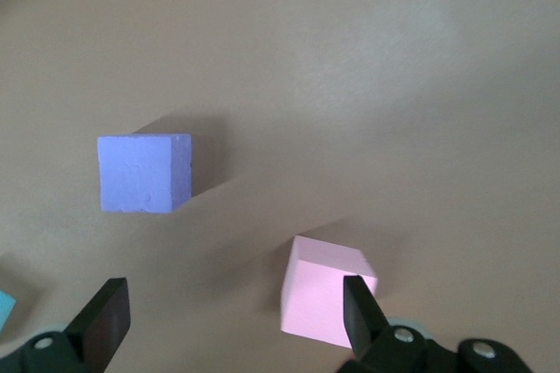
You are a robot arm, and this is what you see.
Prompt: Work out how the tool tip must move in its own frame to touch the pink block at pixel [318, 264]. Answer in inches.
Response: 2.2 inches to the right / 1.6 inches down / 4.3 inches forward

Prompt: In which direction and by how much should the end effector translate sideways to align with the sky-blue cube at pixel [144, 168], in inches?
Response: 3.1 inches to the left

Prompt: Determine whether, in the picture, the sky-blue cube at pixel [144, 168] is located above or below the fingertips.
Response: Above

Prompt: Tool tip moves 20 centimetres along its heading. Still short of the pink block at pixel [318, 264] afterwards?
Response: No

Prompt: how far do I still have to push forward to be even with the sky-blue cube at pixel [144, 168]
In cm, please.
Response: Around 12.3 centimetres

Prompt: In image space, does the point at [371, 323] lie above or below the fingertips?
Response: Below

